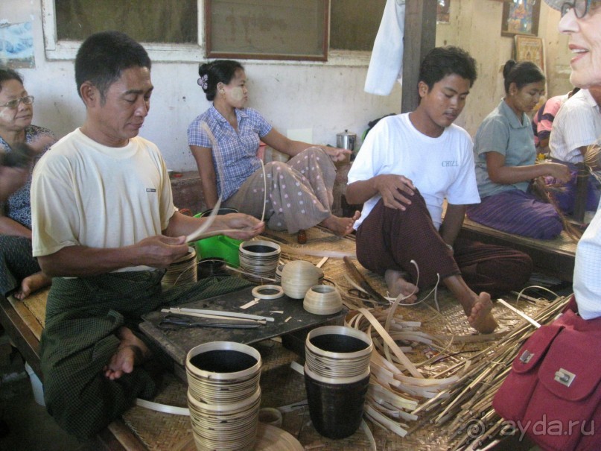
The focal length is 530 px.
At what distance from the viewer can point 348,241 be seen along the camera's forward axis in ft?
14.2

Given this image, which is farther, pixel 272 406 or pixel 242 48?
pixel 242 48

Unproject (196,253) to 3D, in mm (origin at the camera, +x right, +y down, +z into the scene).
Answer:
(-630, 171, 3213)

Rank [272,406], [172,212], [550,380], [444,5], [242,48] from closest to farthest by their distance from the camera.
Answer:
[550,380], [272,406], [172,212], [242,48], [444,5]

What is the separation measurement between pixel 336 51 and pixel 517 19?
351cm

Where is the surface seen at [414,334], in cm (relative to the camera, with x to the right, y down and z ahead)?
(57, 54, 264)

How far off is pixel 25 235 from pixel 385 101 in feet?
15.2

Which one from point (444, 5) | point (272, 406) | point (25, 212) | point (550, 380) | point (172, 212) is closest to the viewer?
point (550, 380)

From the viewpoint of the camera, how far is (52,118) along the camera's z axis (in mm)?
4254

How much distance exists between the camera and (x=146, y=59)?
232 cm

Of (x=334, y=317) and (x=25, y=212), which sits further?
(x=25, y=212)

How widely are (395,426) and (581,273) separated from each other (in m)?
0.84

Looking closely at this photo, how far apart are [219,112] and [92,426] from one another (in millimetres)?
3055

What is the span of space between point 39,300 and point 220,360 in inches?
72.0

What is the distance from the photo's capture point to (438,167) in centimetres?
322

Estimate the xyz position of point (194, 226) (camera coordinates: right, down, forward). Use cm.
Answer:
(-55, 1, 274)

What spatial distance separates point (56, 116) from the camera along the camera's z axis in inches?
168

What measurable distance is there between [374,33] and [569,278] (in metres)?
3.87

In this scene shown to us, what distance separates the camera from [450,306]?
3086 millimetres

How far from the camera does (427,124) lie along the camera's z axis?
3.19 metres

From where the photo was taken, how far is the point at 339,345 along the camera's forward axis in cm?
192

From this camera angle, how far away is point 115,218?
7.71ft

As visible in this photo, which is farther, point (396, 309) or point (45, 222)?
point (396, 309)
